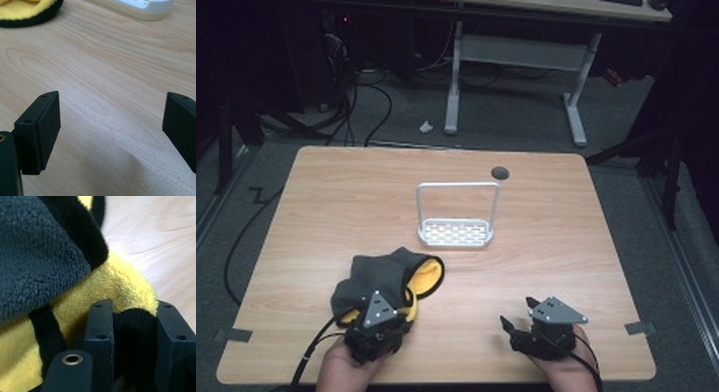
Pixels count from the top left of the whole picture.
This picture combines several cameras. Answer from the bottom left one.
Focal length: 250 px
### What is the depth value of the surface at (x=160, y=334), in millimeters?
84 mm.

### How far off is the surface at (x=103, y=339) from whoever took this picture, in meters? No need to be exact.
0.07 m.

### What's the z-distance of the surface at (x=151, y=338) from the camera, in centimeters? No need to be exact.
9 cm.

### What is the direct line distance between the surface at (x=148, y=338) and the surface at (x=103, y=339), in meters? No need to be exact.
0.02 m.

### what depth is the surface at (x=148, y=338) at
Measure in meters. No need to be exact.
0.09 m.

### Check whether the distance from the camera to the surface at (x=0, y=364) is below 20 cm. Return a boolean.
True

